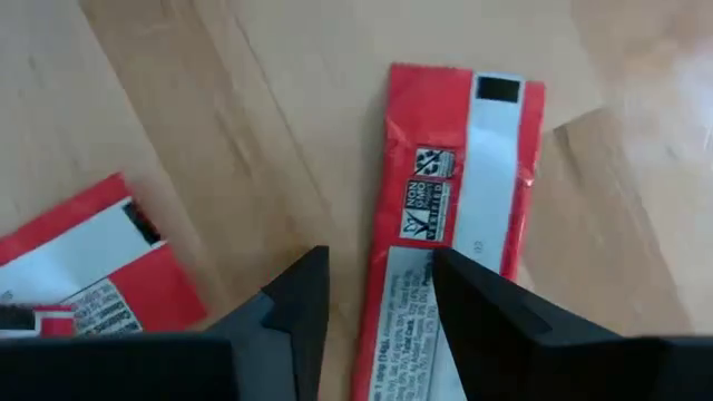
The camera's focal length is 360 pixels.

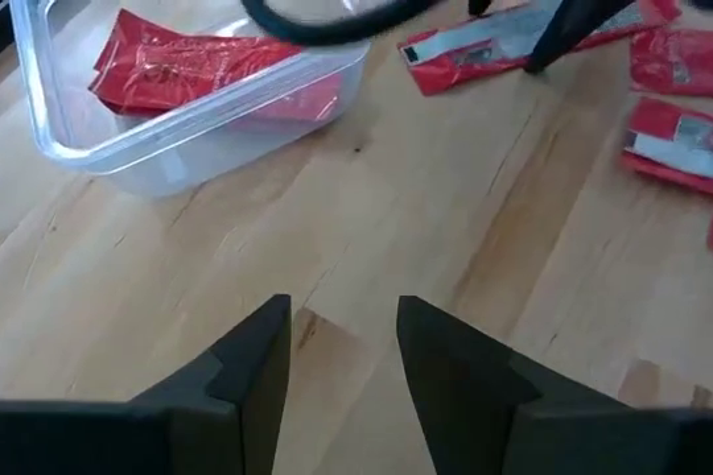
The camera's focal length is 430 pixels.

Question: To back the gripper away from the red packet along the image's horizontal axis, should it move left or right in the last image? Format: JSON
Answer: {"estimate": "left"}

